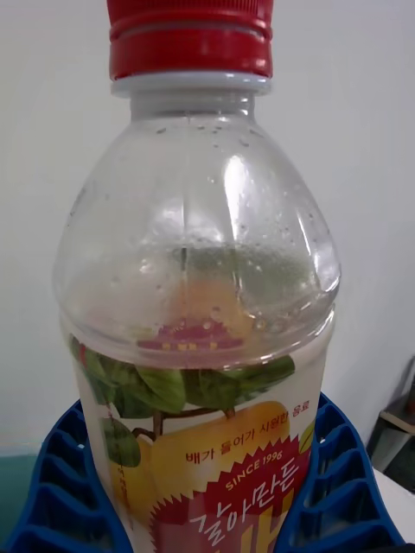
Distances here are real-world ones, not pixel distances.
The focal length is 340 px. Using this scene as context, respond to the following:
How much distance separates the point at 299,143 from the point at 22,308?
346 mm

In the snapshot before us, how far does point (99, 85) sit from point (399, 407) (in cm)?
129.4

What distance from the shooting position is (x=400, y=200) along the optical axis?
63.2 cm

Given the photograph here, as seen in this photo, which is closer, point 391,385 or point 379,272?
point 379,272

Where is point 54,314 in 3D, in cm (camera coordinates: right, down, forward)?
(-11.7, 2.8, 26.3)

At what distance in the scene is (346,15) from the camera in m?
0.372

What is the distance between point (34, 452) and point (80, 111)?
0.263 meters

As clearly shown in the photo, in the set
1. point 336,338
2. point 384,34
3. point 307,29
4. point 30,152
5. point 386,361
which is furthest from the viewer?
point 386,361

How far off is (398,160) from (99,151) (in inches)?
20.57

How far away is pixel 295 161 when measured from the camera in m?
0.410

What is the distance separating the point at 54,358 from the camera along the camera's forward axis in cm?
27.4

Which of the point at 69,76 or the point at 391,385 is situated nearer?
the point at 69,76

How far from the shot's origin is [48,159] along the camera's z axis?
8.94 inches

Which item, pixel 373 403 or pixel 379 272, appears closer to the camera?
pixel 379 272

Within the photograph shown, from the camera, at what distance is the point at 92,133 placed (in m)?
0.242

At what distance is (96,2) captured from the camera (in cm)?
21.8

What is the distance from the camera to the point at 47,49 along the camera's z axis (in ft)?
0.680

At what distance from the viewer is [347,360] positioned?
0.750m

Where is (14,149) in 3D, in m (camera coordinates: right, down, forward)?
(-0.121, -0.081, 0.212)

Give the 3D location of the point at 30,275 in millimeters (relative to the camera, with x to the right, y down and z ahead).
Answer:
(-125, -2, 242)

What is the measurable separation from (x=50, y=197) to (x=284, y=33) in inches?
10.81

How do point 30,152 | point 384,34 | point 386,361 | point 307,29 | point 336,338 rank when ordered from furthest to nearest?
point 386,361
point 336,338
point 384,34
point 307,29
point 30,152

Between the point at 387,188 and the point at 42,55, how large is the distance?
55.8 centimetres
